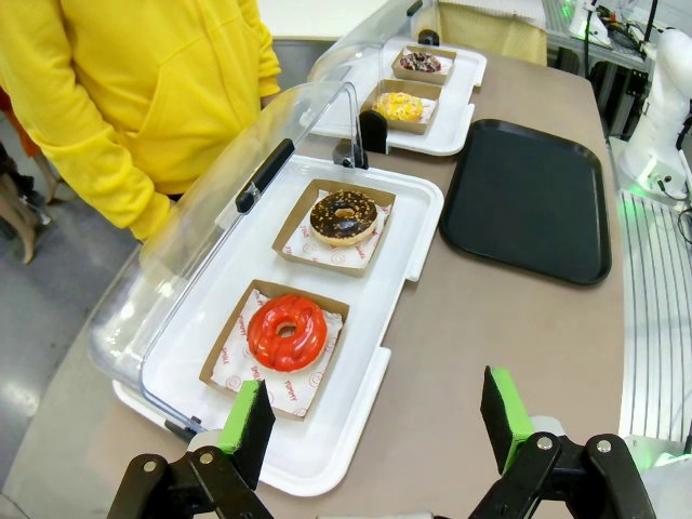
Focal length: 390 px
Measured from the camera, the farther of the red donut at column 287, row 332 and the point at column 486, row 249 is the point at column 486, row 249.
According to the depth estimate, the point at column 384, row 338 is 17.9 in from the camera.
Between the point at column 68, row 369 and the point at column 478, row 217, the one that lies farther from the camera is the point at column 68, row 369.
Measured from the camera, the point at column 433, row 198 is 21.6 in away.
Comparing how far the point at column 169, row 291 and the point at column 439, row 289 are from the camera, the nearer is the point at column 169, row 291.
